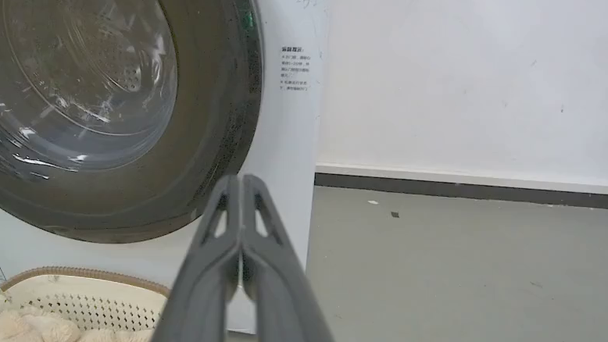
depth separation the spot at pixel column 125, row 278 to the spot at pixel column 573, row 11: 31.2 cm.
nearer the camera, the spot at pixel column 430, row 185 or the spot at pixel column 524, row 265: The spot at pixel column 524, row 265.
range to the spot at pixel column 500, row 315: 76.4 cm.
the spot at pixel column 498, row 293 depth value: 80.8 cm.
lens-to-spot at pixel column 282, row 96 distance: 42.0 cm.
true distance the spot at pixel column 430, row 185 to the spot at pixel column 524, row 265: 27.7 cm.
